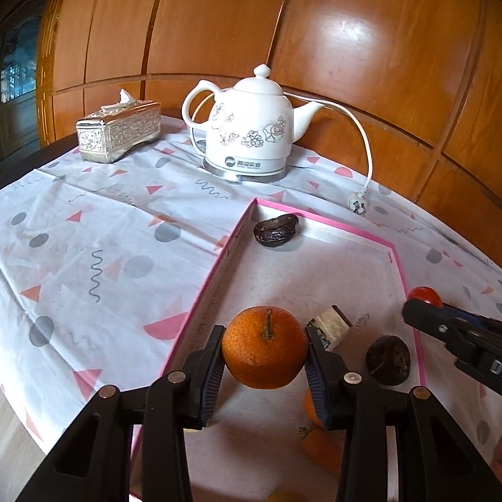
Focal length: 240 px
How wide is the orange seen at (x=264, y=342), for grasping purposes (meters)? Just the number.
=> 0.038
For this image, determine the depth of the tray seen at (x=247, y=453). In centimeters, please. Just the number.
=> 11.7
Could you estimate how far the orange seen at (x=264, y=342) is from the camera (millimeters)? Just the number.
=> 95
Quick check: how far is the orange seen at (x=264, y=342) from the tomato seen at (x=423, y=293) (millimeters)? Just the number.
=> 128
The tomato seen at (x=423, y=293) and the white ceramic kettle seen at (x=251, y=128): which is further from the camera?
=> white ceramic kettle
